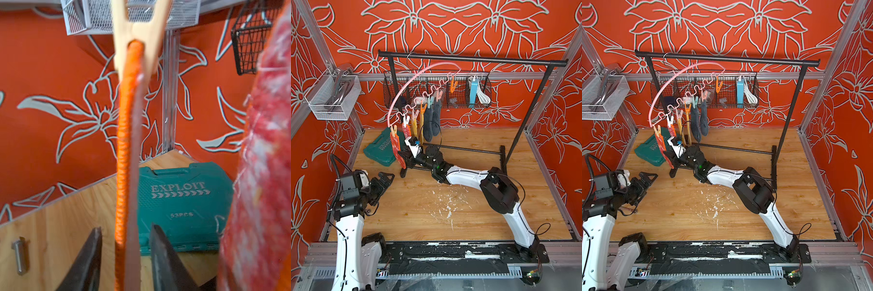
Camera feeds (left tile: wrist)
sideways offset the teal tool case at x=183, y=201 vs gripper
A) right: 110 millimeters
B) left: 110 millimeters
A)

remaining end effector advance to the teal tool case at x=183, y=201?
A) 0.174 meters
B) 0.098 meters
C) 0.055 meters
A)

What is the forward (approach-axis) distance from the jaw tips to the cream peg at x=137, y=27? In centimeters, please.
1.6 centimeters

